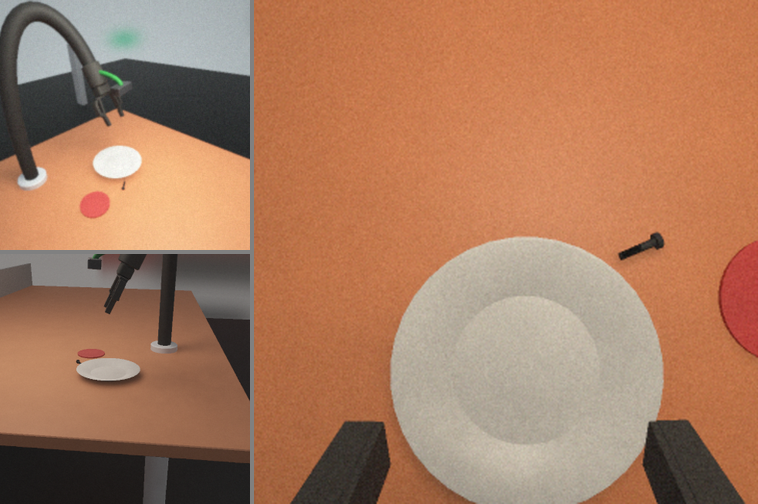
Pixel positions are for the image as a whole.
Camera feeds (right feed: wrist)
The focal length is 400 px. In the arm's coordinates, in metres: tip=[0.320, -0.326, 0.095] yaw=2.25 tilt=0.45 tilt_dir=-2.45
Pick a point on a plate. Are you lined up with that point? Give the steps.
Plate: at (526, 374)
Going straight down, the gripper lands at: (516, 361)
Offset right in the image: about 0.007 m
Offset up in the image: about -0.008 m
Image right, in the arm's axes = (cos(yaw), sin(yaw)) = (cos(2.25), sin(2.25)) = (-0.628, 0.778)
Image up, in the arm's axes = (-sin(yaw), cos(yaw)) = (-0.778, -0.628)
Move = offset right * image right + offset up * image up = 0.007 * (-0.628, 0.778) + (-0.008) * (-0.778, -0.628) = (0.002, 0.010) m
Target = tip + move = (0.320, -0.326) + (0.002, 0.010) = (0.322, -0.316) m
Distance to move = sqrt(0.002^2 + 0.010^2) = 0.010 m
Lined up (within 0.02 m)? 0.010 < 0.02, so yes
